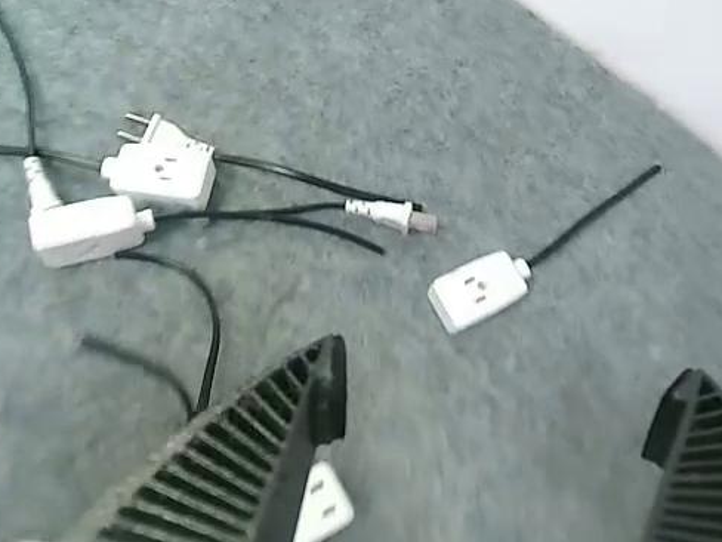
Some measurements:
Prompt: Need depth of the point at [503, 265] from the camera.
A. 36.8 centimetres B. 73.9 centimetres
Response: A. 36.8 centimetres

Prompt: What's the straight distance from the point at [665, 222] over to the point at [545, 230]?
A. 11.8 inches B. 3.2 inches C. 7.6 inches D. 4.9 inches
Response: B. 3.2 inches

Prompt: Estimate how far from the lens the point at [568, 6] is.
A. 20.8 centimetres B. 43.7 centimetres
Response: B. 43.7 centimetres

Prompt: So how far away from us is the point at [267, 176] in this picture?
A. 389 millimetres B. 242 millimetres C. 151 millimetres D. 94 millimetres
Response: A. 389 millimetres

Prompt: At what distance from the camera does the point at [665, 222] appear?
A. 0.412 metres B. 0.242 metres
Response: A. 0.412 metres

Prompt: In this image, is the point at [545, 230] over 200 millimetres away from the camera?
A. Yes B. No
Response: A. Yes

